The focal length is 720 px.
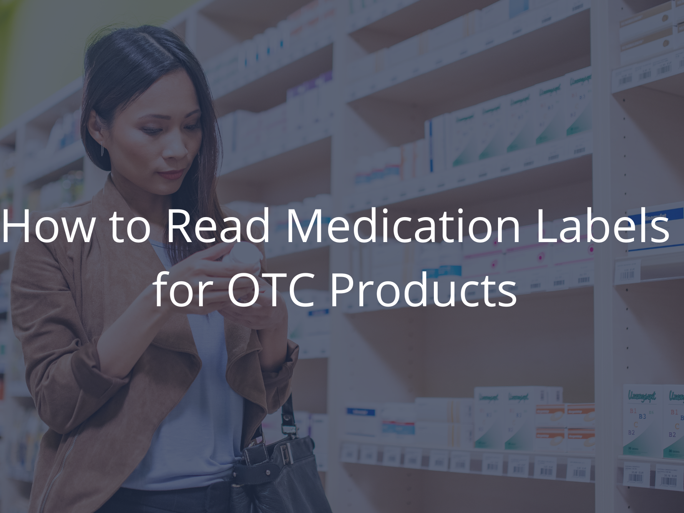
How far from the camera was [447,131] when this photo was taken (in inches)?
105

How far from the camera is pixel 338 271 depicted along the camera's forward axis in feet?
9.84

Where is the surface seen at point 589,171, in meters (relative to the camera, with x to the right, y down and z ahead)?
(0.84, -0.29, 2.45)

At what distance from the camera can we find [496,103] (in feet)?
8.21

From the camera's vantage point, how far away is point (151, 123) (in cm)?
144

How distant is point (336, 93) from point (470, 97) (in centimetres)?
57

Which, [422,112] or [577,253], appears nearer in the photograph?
[577,253]

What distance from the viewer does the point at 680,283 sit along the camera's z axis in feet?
7.13

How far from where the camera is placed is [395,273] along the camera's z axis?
9.13 feet

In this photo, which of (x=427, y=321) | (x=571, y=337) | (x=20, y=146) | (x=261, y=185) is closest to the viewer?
(x=571, y=337)

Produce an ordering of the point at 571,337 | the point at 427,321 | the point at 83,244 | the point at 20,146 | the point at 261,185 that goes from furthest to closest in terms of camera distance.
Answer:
the point at 20,146, the point at 261,185, the point at 427,321, the point at 571,337, the point at 83,244

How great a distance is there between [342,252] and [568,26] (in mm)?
1229

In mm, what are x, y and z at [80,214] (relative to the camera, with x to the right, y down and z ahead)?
(-528, -84, 1441)

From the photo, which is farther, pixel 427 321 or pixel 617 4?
pixel 427 321

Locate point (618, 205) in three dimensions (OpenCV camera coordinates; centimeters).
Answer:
(79, -15, 206)

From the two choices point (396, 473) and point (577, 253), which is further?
point (396, 473)

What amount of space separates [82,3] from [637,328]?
5.60m

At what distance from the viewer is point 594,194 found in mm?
2085

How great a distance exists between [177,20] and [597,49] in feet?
9.20

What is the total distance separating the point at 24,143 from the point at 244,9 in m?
2.34

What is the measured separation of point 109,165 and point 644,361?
1.54 m

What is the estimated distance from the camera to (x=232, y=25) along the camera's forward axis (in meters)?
4.15

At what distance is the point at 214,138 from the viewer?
1.53 m
